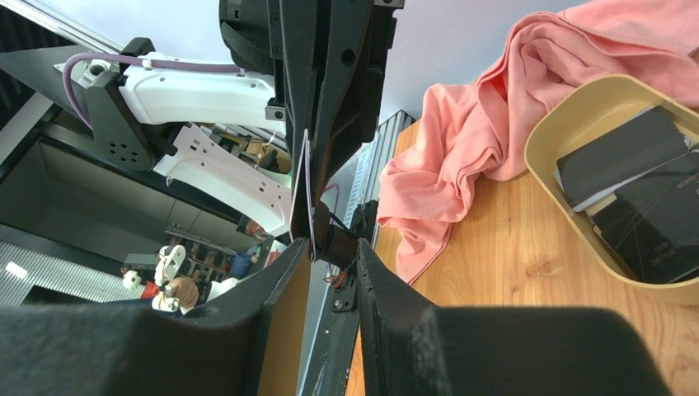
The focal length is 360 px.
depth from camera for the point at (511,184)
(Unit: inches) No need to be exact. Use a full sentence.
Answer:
The estimated depth of the point at (511,184) from the camera is 15 in.
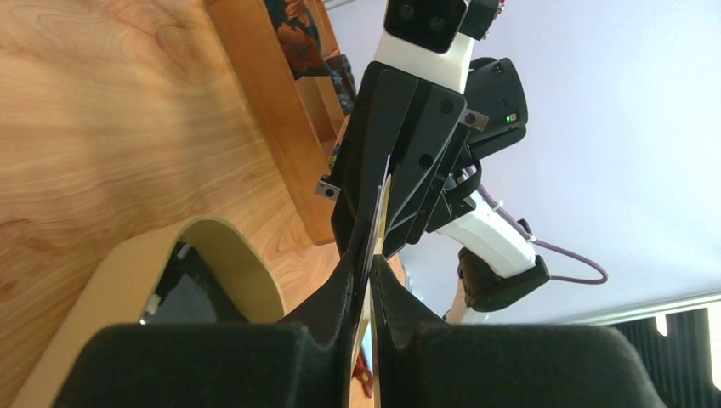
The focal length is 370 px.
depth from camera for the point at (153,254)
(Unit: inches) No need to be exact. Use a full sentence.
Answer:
The estimated depth of the point at (153,254) from the camera is 6 in.
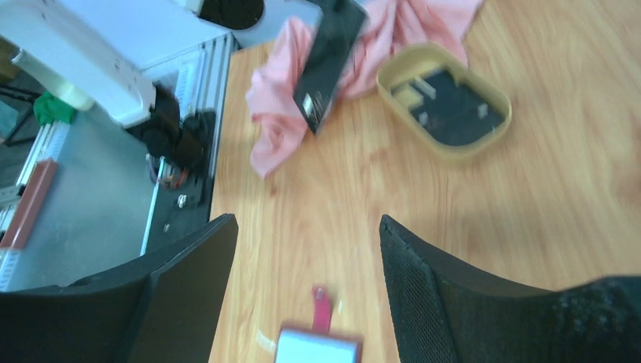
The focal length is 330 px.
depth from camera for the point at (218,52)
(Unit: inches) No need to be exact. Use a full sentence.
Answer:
The estimated depth of the point at (218,52) from the camera is 28 in.
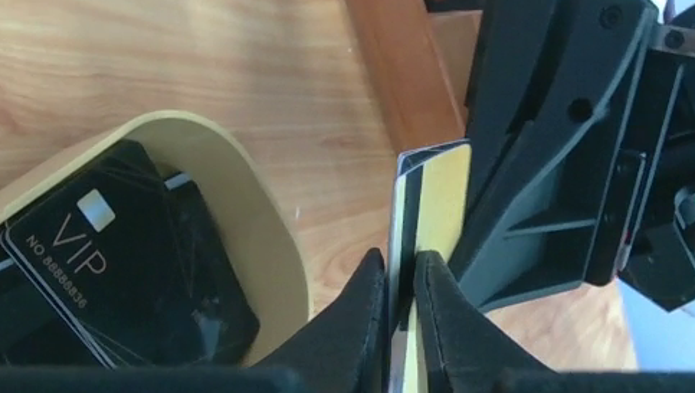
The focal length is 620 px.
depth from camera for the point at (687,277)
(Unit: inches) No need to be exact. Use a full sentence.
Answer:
The estimated depth of the point at (687,277) from the camera is 11 in.
